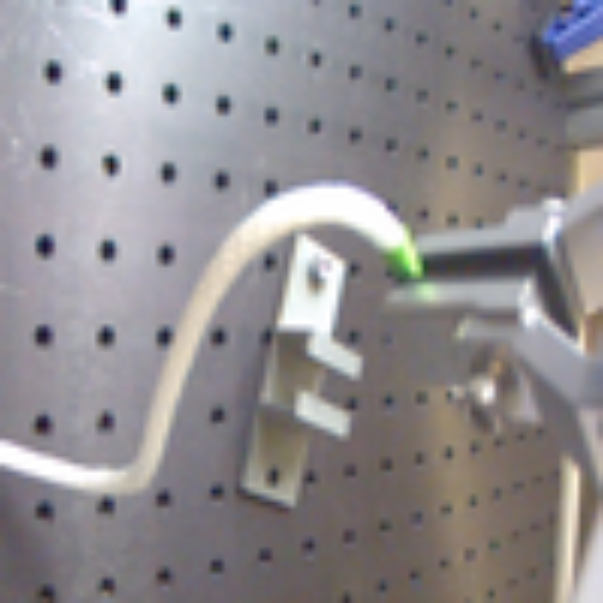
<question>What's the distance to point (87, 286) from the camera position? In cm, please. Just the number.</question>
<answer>22.7</answer>
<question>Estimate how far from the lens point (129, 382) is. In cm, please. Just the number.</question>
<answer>23.7</answer>
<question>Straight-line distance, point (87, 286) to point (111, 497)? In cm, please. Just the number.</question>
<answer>6.2</answer>
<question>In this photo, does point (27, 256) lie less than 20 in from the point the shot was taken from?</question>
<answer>yes</answer>
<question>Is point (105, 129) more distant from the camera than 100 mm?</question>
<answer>yes</answer>
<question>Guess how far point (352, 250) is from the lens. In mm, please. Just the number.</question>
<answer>305</answer>
